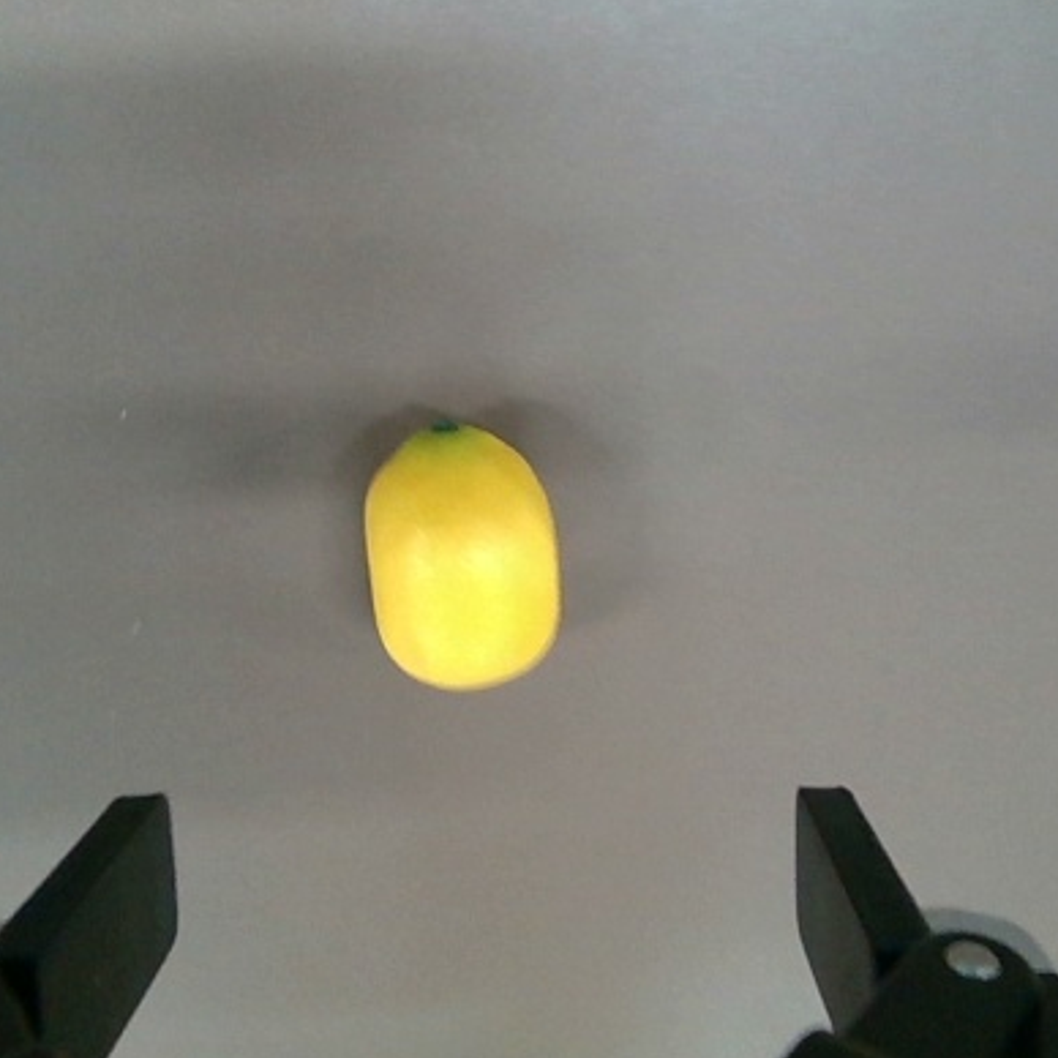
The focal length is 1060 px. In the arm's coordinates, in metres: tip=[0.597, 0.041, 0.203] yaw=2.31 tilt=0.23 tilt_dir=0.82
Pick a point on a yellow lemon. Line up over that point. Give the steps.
Yellow lemon: at (459, 522)
Spot straight below the gripper: (503, 396)
Gap right in the picture ≈ -0.012 m
Gap up in the picture ≈ -0.023 m
Picture right, in the arm's axes = (cos(yaw), sin(yaw)) = (cos(2.31), sin(2.31)) = (-0.674, 0.739)
Picture up, in the arm's axes = (-sin(yaw), cos(yaw)) = (-0.739, -0.674)
Move = gap right × picture right + gap up × picture up = -0.012 × (-0.674, 0.739) + (-0.023) × (-0.739, -0.674) = (0.025, 0.007) m
Goal = tip + move = (0.597, 0.041) + (0.025, 0.007) = (0.622, 0.048) m
Length of the move = √(0.025² + 0.007²) = 0.026 m
Lined up before the move (within 0.02 m)? 0.026 ≥ 0.02, so no
